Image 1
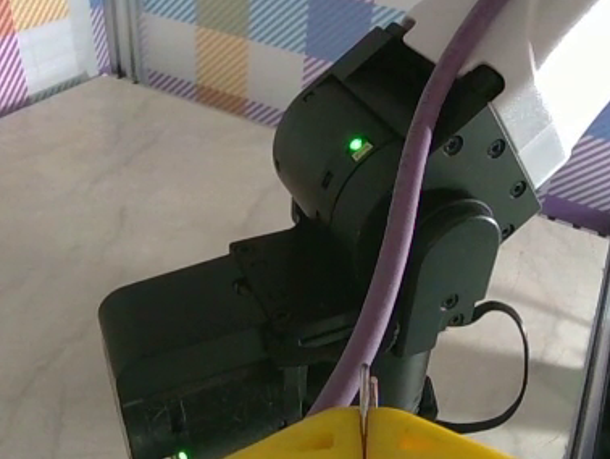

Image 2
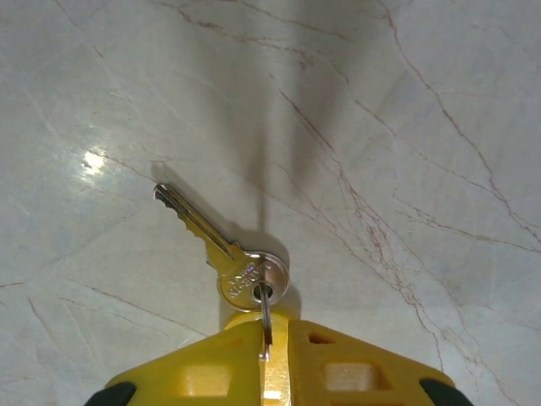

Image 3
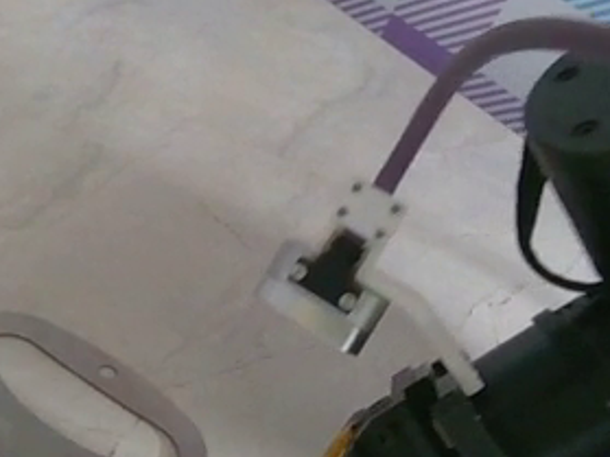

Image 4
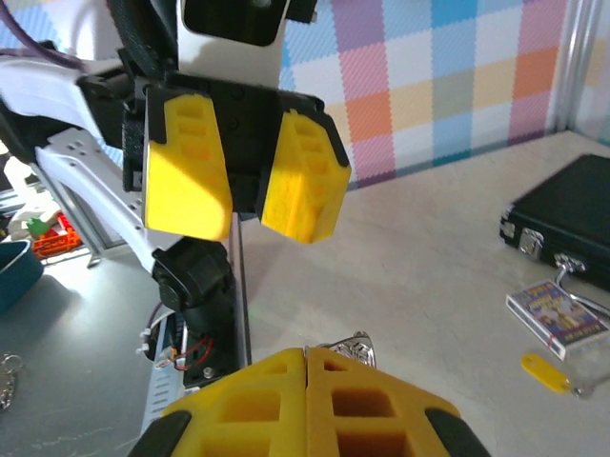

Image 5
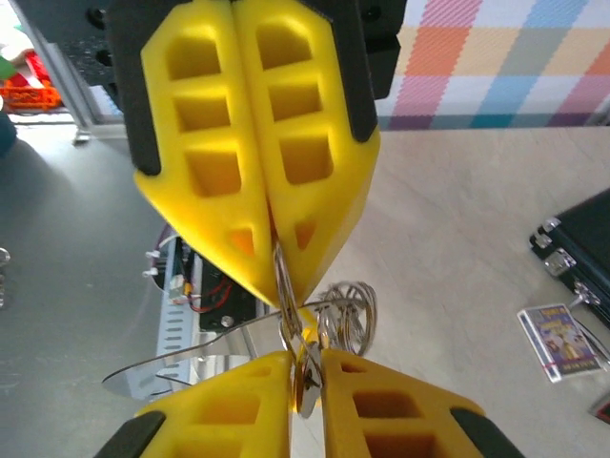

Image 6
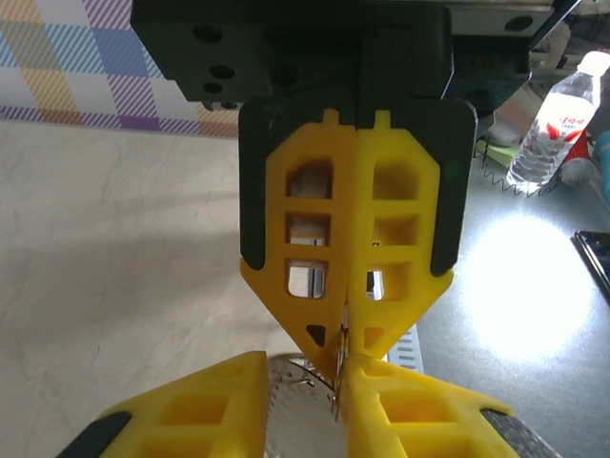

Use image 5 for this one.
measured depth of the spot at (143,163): 7.3 cm
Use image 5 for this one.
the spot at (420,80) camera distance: 67.3 cm
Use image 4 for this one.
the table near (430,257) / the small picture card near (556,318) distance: 18.1 cm
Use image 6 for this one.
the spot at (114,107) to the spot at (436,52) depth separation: 71.5 cm
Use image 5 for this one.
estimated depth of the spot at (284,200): 7.4 cm
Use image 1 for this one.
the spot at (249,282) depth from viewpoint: 22.2 cm
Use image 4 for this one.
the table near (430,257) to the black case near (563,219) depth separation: 9.0 cm
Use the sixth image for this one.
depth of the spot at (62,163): 65.7 cm
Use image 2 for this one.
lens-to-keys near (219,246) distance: 9.3 cm
